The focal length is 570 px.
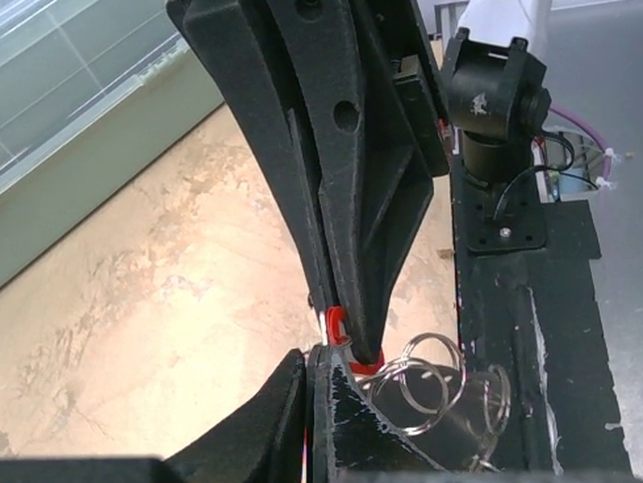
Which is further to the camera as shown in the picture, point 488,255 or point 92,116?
point 92,116

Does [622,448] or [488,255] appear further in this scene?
[488,255]

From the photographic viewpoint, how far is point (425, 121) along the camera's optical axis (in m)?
0.205

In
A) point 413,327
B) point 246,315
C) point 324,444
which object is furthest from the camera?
point 246,315

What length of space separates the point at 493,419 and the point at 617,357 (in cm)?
10.7

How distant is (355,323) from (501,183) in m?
0.377

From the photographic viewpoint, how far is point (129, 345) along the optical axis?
542mm

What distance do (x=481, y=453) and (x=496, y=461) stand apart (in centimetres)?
1.2

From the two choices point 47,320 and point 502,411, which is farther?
point 47,320

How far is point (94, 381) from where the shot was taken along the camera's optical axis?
1.733 feet

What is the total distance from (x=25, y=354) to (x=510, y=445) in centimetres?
46.3

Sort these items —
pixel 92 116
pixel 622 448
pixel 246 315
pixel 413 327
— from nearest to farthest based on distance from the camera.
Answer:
1. pixel 622 448
2. pixel 413 327
3. pixel 246 315
4. pixel 92 116

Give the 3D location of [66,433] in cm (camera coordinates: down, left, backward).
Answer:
(17.0, 22.6, -50.2)

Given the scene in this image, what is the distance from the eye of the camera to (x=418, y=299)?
49.8cm

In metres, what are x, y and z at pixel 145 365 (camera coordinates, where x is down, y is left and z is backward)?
(0.115, 0.162, -0.525)

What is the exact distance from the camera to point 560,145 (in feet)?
1.799

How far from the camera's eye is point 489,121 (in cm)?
44.4

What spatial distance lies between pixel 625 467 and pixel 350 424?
0.365m

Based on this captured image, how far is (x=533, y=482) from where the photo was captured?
3.4 centimetres

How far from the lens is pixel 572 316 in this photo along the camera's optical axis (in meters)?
0.447

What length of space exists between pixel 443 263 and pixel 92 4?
1.359 feet

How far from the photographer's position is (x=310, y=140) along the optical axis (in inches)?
7.15

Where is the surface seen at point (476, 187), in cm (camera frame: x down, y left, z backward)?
(-5.1, -14.9, -53.8)
